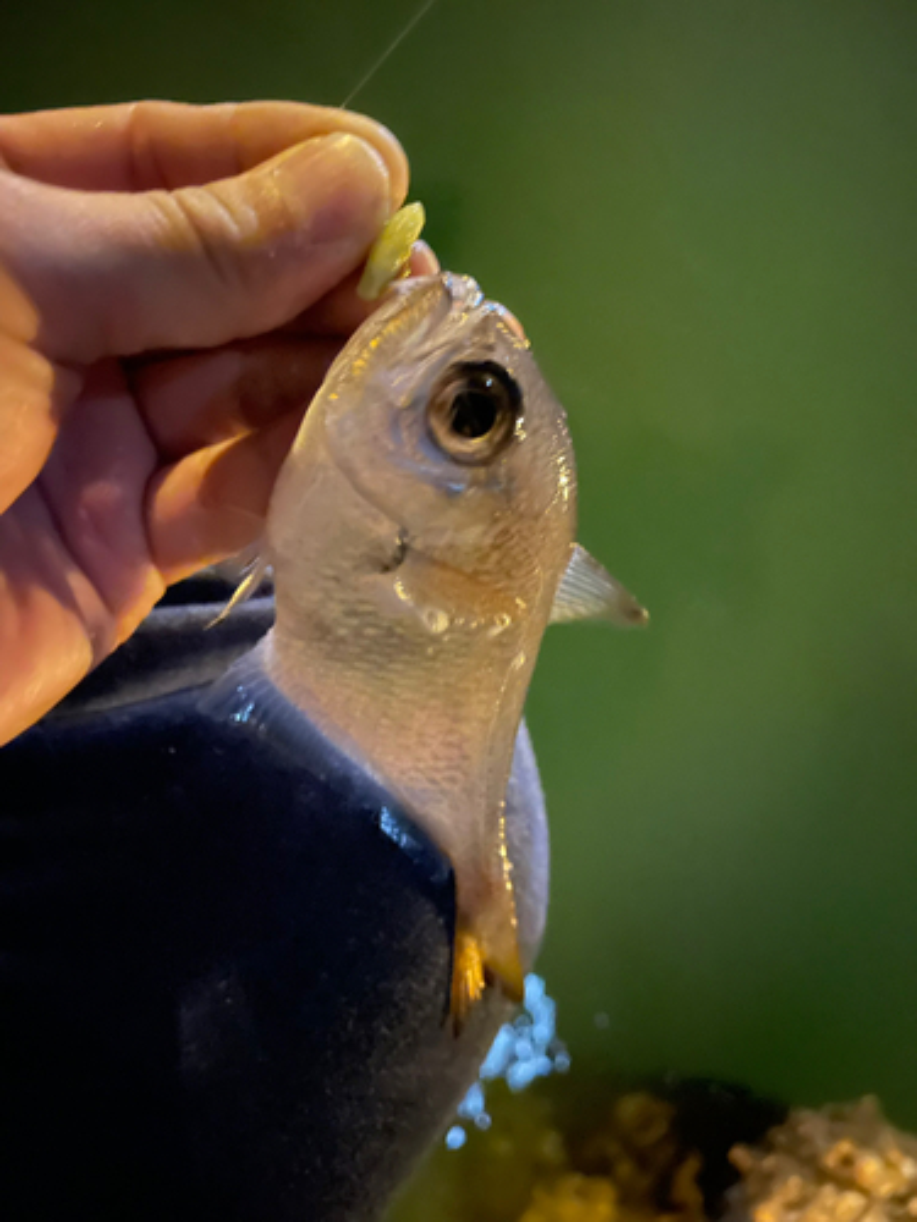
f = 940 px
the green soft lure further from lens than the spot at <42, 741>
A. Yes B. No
B. No

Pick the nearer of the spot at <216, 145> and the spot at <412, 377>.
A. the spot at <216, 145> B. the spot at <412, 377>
B. the spot at <412, 377>

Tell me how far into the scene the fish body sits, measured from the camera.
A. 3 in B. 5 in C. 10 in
B. 5 in

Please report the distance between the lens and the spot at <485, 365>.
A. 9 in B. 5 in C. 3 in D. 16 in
B. 5 in

